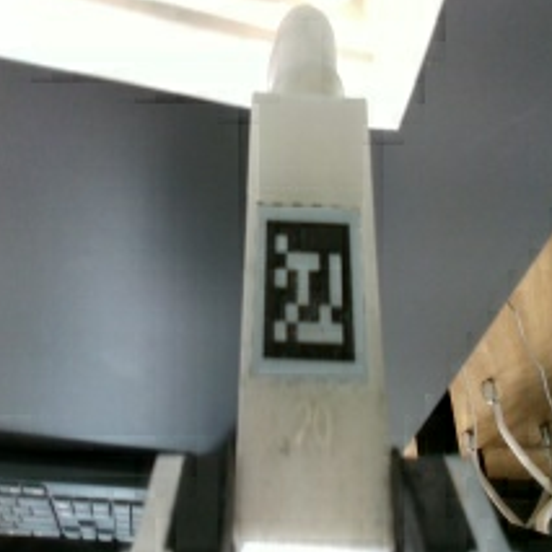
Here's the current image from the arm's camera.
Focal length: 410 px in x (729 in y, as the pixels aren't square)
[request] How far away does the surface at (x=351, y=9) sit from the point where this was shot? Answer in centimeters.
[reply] 15.9 centimeters
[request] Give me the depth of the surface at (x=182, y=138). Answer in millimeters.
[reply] 226 millimeters
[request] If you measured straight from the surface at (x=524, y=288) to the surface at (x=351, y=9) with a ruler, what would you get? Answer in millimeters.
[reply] 2007 millimeters
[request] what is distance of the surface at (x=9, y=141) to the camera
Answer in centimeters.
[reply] 22.2 centimeters
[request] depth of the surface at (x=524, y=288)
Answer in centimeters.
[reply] 183.8 centimeters
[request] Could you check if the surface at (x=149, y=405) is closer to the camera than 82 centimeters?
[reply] Yes
